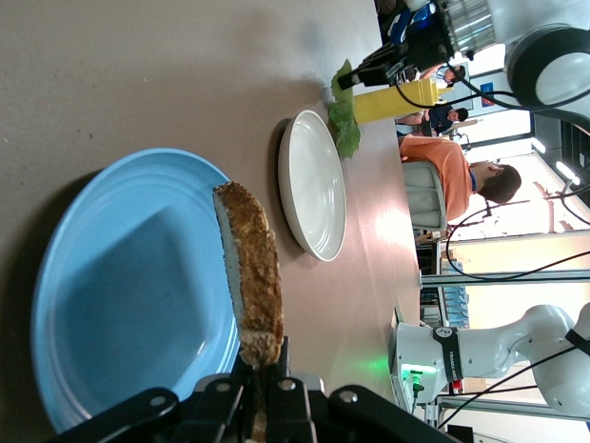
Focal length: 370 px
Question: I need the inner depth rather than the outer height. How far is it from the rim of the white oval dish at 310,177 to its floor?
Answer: Approx. 1.9 centimeters

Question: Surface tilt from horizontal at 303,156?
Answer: Approx. 3 deg

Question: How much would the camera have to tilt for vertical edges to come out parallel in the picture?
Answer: Approx. 24 deg

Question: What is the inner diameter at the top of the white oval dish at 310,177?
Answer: Approx. 19.2 centimeters

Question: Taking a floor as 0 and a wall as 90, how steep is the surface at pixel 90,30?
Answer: Approx. 0 deg

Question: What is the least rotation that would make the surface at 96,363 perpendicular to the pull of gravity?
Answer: Approx. 2 deg

